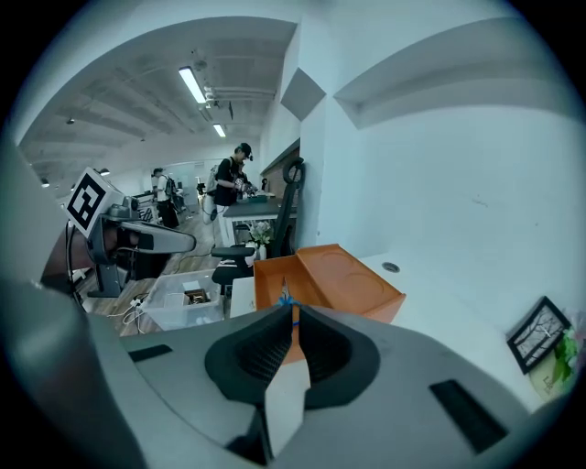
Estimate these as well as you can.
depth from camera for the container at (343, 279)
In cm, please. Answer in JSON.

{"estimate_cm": 28.5}

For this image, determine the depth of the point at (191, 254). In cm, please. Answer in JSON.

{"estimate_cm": 208.0}

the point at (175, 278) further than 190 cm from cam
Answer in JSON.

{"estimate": false}

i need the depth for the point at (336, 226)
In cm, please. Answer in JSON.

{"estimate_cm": 81.5}

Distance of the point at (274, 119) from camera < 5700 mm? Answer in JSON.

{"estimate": true}

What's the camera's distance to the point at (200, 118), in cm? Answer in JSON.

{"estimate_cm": 363.2}

